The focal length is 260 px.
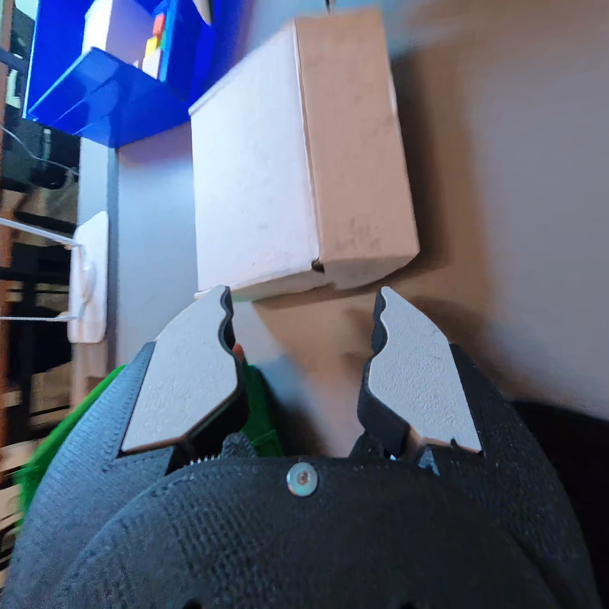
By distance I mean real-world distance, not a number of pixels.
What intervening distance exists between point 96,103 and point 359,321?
39.0 centimetres

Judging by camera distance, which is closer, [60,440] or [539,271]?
[539,271]

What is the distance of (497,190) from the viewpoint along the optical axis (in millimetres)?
136

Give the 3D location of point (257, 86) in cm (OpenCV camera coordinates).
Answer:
(-3.0, -14.1, 16.5)

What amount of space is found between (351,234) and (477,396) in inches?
3.61

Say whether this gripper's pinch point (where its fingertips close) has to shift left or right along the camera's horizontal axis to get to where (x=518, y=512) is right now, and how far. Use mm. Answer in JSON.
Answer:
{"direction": "right", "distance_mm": 41}

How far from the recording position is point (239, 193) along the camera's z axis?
0.558 ft

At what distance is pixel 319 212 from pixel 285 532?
0.419ft

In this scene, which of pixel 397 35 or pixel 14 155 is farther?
pixel 14 155

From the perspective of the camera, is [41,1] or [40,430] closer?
[41,1]

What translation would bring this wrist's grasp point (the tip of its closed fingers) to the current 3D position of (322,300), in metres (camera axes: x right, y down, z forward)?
(0.014, 0.006, 0.047)

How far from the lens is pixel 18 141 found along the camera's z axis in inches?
50.75

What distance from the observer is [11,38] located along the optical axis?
130.9 cm

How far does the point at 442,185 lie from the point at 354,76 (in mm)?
79

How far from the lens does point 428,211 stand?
154 mm

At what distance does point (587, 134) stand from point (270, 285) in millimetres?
173

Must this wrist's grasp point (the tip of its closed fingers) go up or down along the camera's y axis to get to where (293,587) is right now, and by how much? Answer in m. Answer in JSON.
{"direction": "down", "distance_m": 0.051}

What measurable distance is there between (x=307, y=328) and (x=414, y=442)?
0.139 m

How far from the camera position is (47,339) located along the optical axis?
1460mm

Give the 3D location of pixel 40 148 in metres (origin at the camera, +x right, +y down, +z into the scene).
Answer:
(-1.619, -0.955, 1.569)

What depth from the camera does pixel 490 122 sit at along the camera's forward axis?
0.139 meters

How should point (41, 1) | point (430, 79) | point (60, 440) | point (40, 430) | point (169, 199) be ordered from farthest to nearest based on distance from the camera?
point (40, 430)
point (41, 1)
point (169, 199)
point (60, 440)
point (430, 79)

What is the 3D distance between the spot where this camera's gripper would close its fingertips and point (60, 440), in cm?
24.9

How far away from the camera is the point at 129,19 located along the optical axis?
0.341 meters

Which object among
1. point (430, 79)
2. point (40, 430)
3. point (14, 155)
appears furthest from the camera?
point (40, 430)

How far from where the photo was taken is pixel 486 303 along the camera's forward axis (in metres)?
0.135

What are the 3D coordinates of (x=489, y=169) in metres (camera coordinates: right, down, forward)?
(0.100, -0.073, 0.138)
